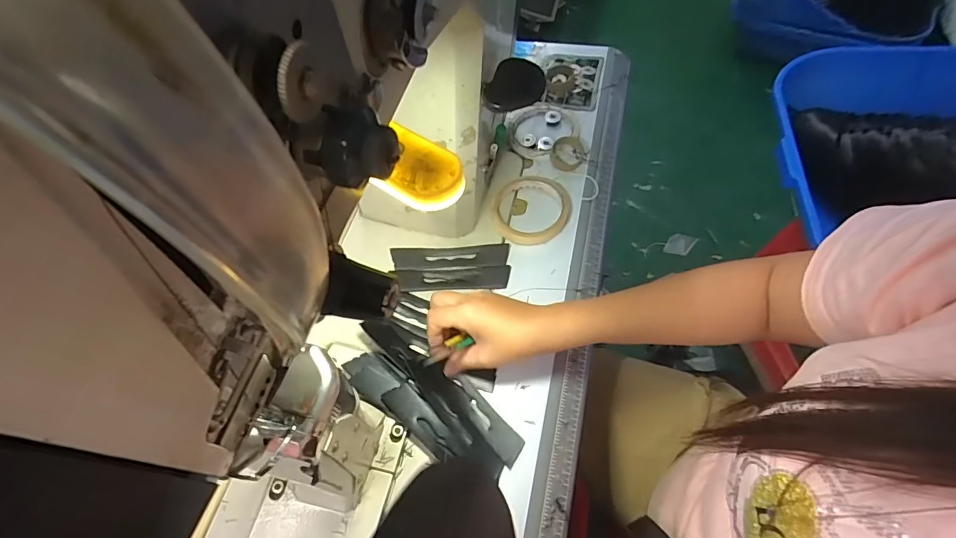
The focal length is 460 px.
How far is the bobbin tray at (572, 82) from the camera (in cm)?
64.4
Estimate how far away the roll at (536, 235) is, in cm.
54.0
